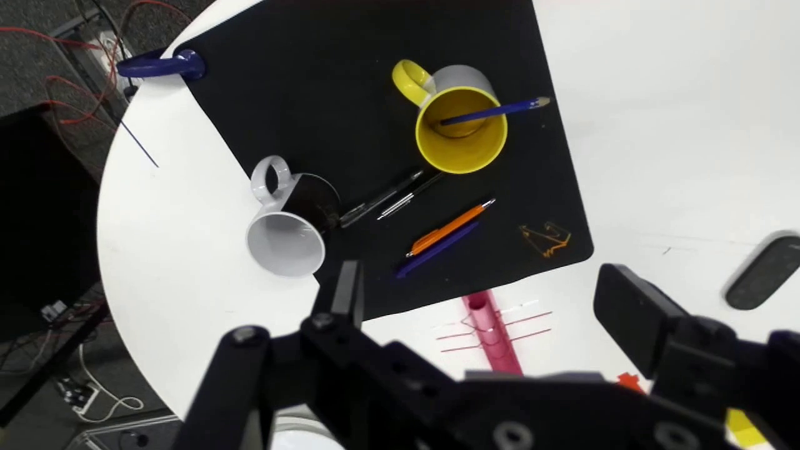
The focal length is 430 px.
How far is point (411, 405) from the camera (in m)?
0.08
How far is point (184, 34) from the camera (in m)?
0.46
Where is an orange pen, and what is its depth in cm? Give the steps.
Location: (432, 238)
Endpoints: (405, 255), (492, 199)
Size in the image = √((492 − 405)² + (255 − 199)²) = 103 px
True size ≈ 13.6 cm
Distance from the camera = focal length × true size / size in the image = 430 × 13.6 / 103 = 56.8 cm
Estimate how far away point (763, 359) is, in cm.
10.8
